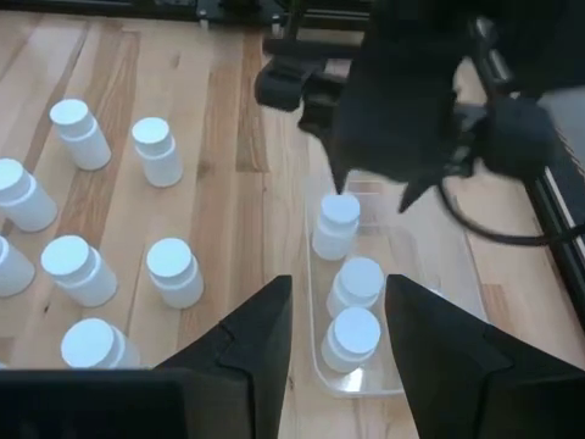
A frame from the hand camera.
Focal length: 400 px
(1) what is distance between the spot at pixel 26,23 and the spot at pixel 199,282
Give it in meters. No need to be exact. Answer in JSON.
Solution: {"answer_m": 0.50}
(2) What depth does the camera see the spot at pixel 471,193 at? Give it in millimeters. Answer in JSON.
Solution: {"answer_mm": 474}
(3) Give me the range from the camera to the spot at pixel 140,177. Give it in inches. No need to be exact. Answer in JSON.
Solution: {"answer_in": 18}
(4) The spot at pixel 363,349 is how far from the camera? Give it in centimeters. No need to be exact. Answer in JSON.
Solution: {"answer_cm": 29}
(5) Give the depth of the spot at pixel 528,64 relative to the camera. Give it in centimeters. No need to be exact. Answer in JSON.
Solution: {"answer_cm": 14}
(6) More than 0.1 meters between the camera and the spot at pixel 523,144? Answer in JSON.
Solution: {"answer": true}
